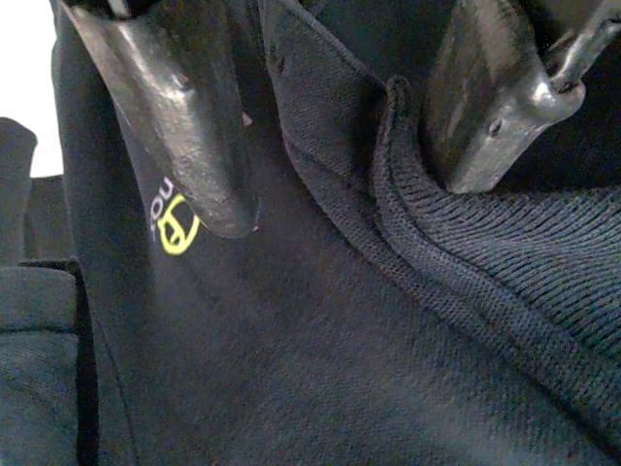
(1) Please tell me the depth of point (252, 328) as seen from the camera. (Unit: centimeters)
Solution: 11
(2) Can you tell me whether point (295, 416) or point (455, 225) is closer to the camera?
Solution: point (455, 225)
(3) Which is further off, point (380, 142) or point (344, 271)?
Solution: point (344, 271)
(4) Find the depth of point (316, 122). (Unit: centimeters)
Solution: 9
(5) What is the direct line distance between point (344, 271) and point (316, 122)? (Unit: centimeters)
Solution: 4
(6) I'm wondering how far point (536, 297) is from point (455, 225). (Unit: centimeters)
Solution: 2
